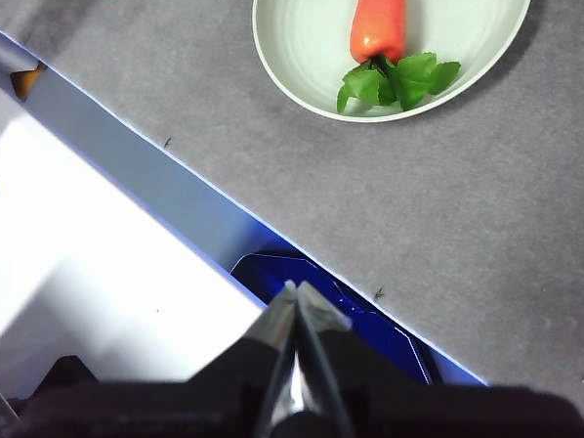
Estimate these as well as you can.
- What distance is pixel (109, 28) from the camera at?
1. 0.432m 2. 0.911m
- 1.
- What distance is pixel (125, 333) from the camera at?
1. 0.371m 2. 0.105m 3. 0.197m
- 1.
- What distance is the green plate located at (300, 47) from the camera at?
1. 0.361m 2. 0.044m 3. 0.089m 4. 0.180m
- 1.
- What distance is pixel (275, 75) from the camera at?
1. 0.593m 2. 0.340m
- 2.
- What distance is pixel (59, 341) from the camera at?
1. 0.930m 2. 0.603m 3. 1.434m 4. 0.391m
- 4.
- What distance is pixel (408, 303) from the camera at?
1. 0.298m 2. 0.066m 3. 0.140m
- 1.
